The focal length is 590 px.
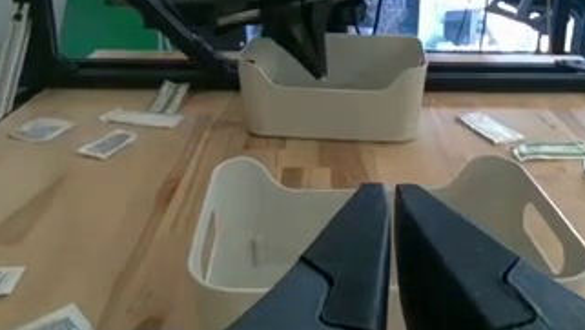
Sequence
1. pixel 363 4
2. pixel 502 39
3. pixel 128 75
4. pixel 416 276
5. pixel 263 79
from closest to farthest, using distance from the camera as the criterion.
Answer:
pixel 416 276
pixel 263 79
pixel 363 4
pixel 128 75
pixel 502 39

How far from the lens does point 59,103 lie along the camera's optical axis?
72.2cm

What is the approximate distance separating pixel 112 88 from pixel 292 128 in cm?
28.7

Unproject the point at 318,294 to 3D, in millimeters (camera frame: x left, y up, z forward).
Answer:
(-3, -14, 67)

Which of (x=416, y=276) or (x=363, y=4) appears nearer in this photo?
(x=416, y=276)

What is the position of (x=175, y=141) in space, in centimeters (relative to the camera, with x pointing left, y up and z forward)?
(11.8, 2.6, 61.6)

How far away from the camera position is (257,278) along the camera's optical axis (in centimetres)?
39.9

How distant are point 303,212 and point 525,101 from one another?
444 mm

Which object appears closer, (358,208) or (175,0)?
(358,208)

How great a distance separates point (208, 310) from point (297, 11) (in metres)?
0.38

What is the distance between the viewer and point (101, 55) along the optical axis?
0.90 m

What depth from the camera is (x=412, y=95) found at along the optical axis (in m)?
0.58

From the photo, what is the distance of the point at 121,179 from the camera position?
0.54 meters

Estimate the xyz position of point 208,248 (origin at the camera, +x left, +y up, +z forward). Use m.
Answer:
(0.045, -0.045, 0.332)

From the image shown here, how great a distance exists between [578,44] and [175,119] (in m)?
3.12

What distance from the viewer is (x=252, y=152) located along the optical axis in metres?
0.59

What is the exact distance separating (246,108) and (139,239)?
209 mm

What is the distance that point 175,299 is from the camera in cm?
38.8

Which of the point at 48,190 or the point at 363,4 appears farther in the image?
the point at 363,4

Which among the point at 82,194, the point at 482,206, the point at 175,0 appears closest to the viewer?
the point at 482,206

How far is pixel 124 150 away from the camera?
598 millimetres

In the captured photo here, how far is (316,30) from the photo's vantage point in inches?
23.32

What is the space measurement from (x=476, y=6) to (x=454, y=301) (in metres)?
3.45
